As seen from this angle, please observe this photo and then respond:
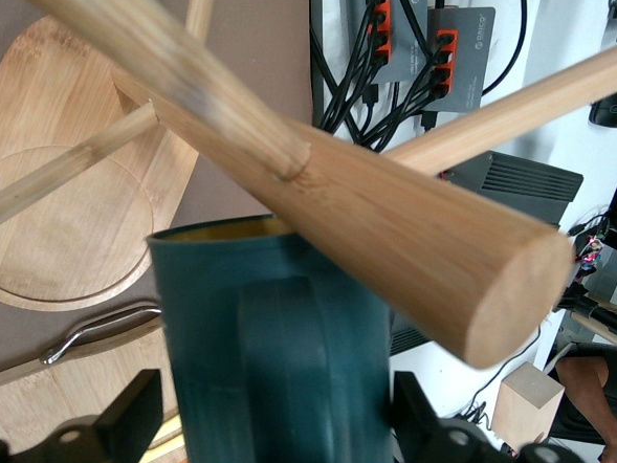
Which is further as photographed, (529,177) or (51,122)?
(529,177)

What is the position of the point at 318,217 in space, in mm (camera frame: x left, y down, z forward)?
(-2, -3, 76)

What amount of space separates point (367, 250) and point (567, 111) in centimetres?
5.8

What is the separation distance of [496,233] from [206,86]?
4.7 cm

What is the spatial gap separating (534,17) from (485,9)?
0.604ft

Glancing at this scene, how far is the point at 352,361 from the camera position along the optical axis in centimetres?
11.0

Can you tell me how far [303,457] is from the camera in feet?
0.316

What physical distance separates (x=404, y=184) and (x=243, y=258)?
0.046m

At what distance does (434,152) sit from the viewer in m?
0.087

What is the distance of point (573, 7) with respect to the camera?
0.521 meters

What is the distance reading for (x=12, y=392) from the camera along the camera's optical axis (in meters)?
0.304

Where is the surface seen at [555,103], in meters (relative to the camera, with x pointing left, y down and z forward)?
(-0.052, -0.027, 0.086)

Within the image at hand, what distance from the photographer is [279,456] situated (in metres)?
0.096

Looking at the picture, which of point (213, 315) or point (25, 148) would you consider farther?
point (25, 148)

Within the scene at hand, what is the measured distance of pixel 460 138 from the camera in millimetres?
87

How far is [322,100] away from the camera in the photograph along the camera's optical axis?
0.364m

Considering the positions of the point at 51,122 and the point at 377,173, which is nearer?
the point at 377,173
